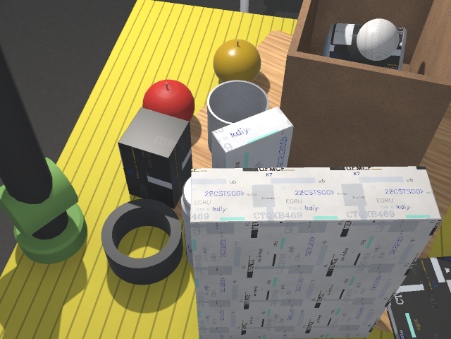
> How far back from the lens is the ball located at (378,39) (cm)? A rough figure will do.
71 cm
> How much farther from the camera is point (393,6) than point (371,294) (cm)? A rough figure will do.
32 cm
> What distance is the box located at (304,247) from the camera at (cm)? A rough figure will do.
47 cm
